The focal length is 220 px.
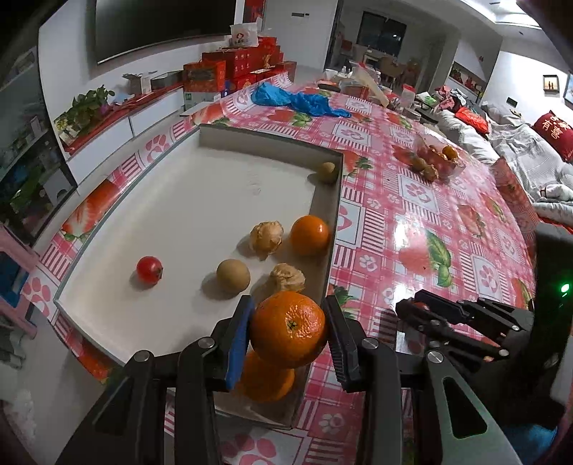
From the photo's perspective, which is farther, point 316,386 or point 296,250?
point 296,250

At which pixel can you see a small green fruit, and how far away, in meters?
(327, 172), 0.256 meters

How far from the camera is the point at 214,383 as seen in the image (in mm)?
62

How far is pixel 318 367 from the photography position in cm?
14.9

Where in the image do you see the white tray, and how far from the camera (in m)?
(186, 215), 0.212 m

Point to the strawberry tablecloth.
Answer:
(412, 215)

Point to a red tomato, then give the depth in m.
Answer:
(149, 269), 0.151 m

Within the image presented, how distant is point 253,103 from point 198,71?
1.533 meters

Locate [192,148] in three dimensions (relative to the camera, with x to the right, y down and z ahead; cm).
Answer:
(-13.8, -13.8, 27.4)

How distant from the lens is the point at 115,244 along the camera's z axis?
175 millimetres

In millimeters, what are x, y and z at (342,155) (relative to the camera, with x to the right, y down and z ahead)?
(69, -115, 260)

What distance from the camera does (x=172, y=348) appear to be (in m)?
0.137

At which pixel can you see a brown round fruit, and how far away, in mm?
(233, 276), 157 mm

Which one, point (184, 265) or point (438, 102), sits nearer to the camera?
point (184, 265)

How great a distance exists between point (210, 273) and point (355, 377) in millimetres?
146

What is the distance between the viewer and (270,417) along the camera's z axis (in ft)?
0.394

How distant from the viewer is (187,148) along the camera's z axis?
0.263m

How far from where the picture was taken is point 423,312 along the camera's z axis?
14.7 centimetres

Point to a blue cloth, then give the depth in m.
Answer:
[297,102], 0.429 m

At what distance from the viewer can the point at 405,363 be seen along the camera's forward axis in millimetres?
68

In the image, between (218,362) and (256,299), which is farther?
(256,299)

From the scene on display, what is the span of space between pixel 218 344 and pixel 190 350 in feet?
0.038

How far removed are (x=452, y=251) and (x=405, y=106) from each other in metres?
0.823
